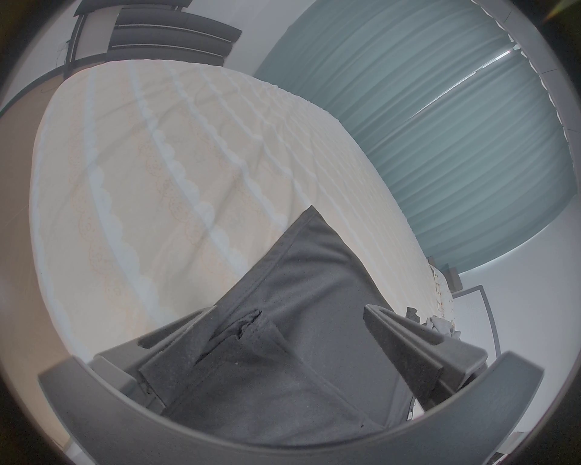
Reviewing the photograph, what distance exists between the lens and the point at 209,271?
4.81 inches

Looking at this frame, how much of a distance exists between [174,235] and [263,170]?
15.1 cm

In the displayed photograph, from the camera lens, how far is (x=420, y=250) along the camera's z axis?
1025 millimetres

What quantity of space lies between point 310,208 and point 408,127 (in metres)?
1.51

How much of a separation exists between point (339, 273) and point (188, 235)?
195 millimetres

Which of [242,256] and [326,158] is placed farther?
[326,158]

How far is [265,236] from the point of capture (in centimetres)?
17.4

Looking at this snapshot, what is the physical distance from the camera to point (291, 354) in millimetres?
127

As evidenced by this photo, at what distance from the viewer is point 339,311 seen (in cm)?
19.0

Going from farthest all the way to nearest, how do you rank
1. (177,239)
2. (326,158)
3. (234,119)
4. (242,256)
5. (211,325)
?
(326,158), (234,119), (242,256), (177,239), (211,325)

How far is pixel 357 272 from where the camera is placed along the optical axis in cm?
25.1

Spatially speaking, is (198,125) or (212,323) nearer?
(212,323)

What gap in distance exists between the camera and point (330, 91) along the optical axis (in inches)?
45.73

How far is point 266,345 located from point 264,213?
138mm

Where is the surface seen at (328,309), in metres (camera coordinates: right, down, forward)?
(0.048, 0.094, 0.179)

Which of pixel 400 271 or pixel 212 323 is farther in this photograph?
pixel 400 271

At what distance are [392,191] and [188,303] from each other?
1659 mm

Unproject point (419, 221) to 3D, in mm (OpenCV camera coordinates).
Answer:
(1277, -114, 1269)

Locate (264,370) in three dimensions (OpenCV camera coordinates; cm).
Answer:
(-2.0, 11.6, 10.6)

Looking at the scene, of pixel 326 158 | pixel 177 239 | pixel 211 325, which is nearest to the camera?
pixel 211 325

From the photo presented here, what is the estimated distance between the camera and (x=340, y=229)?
0.28 meters

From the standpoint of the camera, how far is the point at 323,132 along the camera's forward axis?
0.55 m

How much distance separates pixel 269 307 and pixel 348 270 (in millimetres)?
149
